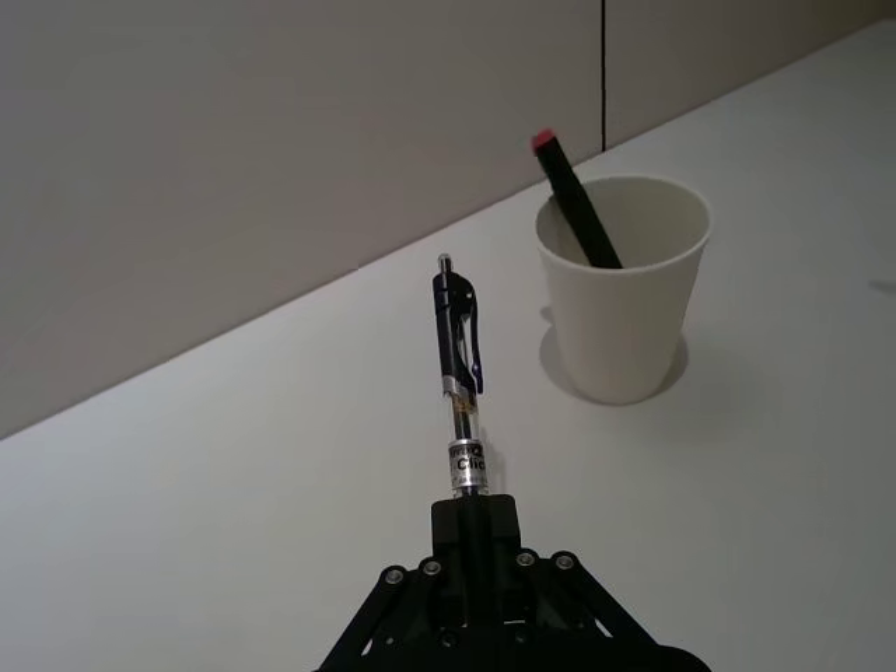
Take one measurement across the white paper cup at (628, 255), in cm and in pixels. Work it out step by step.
Real size ≈ 11.5 cm
Edges: (613, 176), (655, 389)
Size in the image = √((655 − 613)² + (389 − 176)²) = 217 px
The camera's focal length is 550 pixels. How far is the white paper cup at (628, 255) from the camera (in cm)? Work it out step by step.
Depth = focal length × real size ÷ size in the image = 550 × 11.5 ÷ 217 = 29.1 cm
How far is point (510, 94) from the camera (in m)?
0.443
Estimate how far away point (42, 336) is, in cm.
37.9
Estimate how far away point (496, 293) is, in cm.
37.2
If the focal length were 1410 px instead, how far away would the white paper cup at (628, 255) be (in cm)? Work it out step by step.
Depth = focal length × real size ÷ size in the image = 1410 × 11.5 ÷ 217 = 74.7 cm
